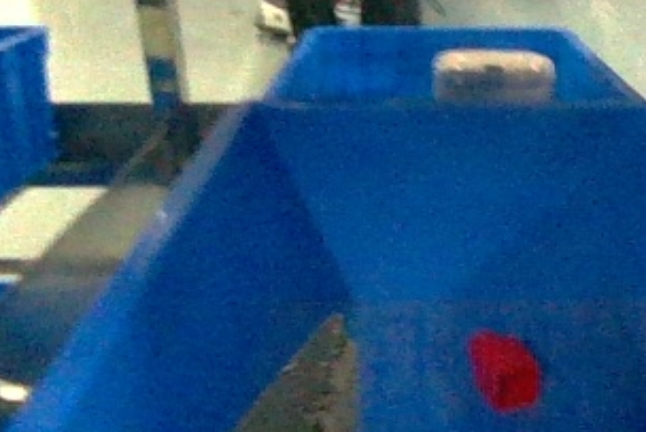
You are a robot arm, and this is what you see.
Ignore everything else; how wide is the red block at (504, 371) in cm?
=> Maybe 4.8 cm.
